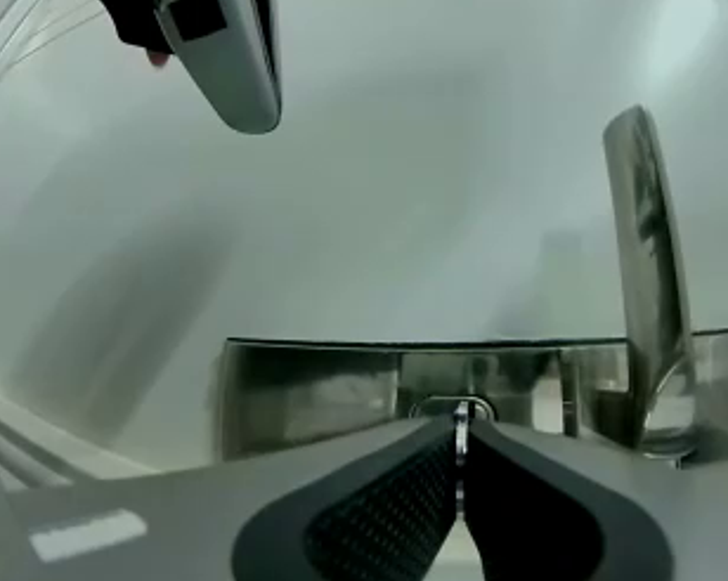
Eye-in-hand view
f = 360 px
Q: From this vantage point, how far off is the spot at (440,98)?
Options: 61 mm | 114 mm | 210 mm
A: 210 mm
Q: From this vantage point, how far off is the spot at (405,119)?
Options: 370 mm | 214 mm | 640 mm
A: 214 mm
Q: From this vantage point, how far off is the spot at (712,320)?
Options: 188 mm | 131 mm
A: 131 mm
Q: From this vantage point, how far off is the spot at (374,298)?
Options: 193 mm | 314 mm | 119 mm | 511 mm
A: 193 mm
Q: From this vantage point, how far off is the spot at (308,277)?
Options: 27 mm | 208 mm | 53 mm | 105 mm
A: 208 mm
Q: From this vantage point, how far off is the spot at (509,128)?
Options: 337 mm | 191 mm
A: 191 mm
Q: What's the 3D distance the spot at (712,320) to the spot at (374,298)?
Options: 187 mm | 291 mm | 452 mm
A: 187 mm
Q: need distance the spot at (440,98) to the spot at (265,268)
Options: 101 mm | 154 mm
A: 154 mm
